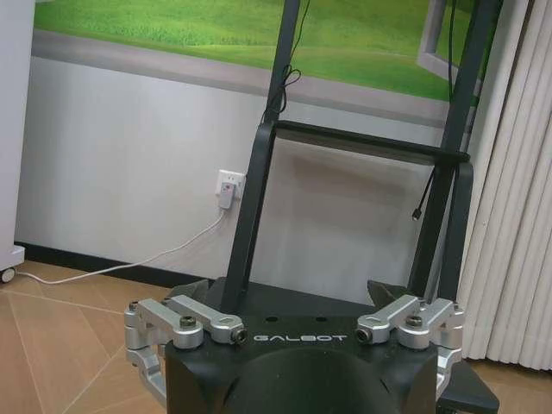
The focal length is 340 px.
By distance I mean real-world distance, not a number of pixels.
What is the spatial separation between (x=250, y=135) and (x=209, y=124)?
0.14 metres

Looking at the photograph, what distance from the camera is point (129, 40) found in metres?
1.07

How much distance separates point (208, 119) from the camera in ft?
3.59

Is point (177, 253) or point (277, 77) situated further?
point (177, 253)

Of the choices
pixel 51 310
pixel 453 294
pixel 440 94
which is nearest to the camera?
pixel 453 294

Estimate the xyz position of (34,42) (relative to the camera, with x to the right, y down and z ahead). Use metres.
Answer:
(-0.759, -0.538, 1.077)

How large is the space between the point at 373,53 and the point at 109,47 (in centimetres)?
84.3

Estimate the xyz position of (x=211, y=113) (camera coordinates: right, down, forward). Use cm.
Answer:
(-19.4, -31.3, 109.2)

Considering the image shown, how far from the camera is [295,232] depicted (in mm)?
1135

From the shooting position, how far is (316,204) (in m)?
1.12

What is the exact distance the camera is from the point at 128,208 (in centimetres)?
114.2

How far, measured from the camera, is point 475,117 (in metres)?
1.05

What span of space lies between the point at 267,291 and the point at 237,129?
0.53m

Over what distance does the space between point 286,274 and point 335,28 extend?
0.81 m

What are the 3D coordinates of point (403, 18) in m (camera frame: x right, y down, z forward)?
(0.408, -0.594, 1.037)

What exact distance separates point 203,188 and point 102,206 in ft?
1.17

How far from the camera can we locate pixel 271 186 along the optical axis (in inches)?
44.01

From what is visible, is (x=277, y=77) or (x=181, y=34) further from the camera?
(x=181, y=34)

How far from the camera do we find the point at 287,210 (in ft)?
3.69

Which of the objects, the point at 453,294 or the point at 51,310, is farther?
the point at 51,310

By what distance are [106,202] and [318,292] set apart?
2.578ft

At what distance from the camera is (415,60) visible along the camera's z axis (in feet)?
3.45

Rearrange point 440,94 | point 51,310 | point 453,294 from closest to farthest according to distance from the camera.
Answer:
point 453,294 < point 51,310 < point 440,94
